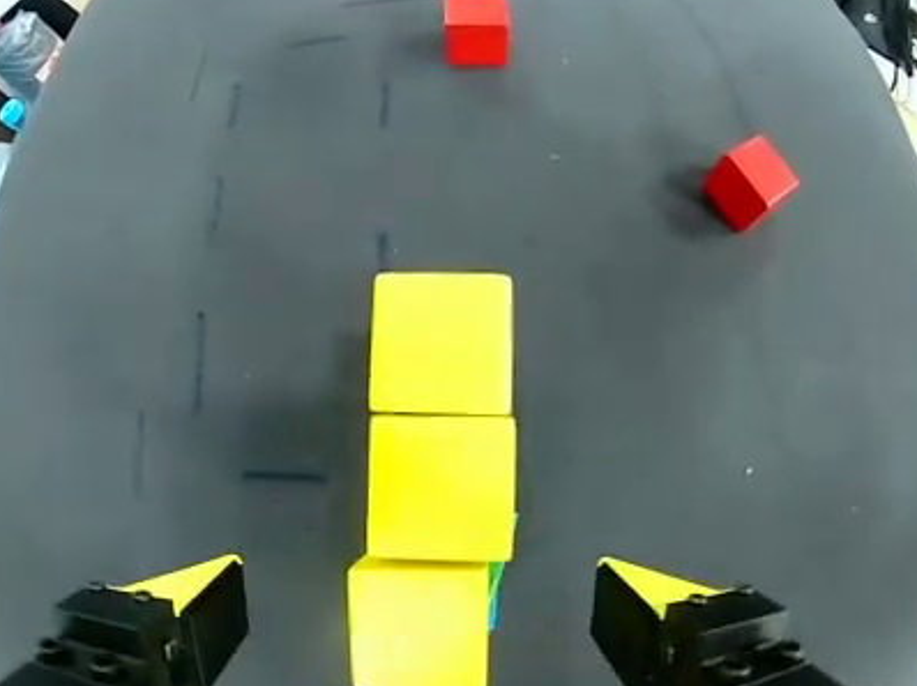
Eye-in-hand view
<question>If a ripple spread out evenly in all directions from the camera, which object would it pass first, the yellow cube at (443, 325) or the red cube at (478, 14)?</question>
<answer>the yellow cube</answer>
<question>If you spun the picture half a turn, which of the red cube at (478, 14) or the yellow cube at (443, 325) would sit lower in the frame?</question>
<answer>the red cube</answer>
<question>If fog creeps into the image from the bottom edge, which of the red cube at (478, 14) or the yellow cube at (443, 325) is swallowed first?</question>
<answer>the yellow cube</answer>
